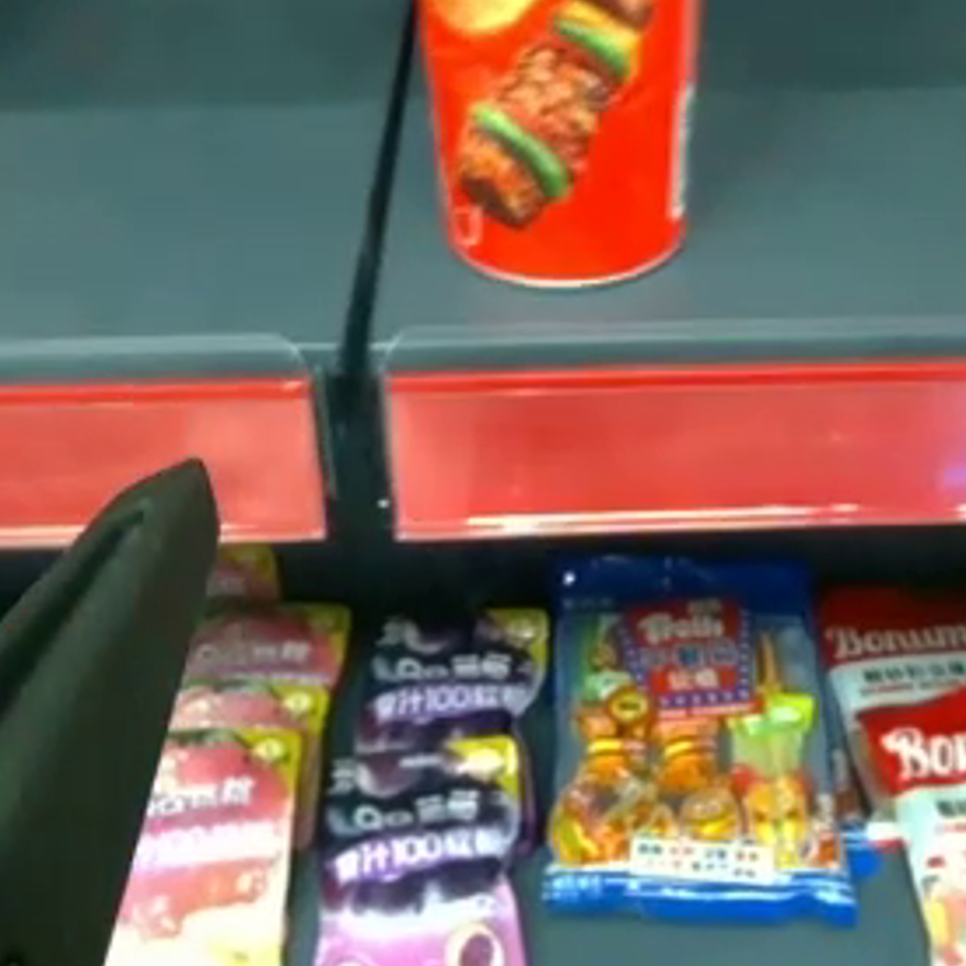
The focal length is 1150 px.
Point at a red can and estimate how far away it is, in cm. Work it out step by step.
Position in the image: (554, 85)
Opposite edges: (432, 98), (691, 98)
Size in the image = 691 − 432 = 259 px
True size ≈ 6.1 cm
Depth = focal length × true size / size in the image = 1150 × 6.1 / 259 = 27.1 cm
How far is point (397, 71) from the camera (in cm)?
38.9
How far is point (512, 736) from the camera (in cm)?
65.8
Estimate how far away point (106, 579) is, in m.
0.107
